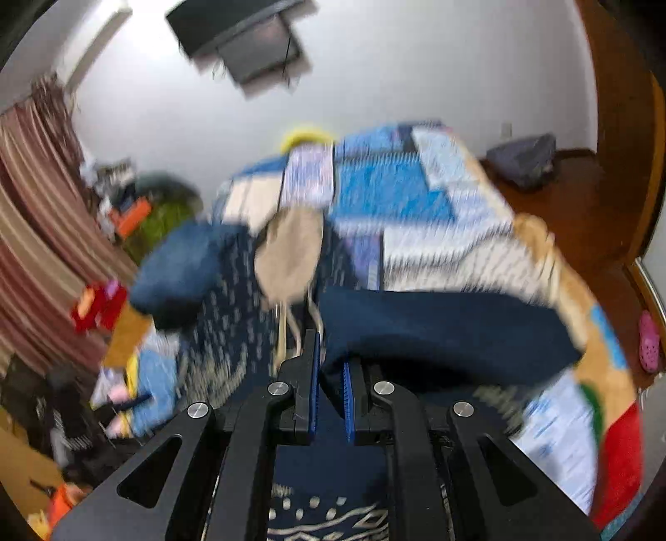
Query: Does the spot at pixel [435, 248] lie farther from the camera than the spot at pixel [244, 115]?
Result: no
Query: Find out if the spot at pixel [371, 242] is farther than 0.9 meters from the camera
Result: no
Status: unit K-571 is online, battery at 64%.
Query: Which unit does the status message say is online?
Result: Unit K-571.
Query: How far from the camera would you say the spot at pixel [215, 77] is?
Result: ~1.041 meters
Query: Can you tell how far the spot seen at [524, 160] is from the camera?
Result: ~0.915 meters
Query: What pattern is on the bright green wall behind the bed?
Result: The wall is plain and whitish, not green.
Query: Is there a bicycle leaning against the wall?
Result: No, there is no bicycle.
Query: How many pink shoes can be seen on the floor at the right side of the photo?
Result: There is one pink shoe.
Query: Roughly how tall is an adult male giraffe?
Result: An adult male giraffe is roughly 5 to 5.5 metres tall.
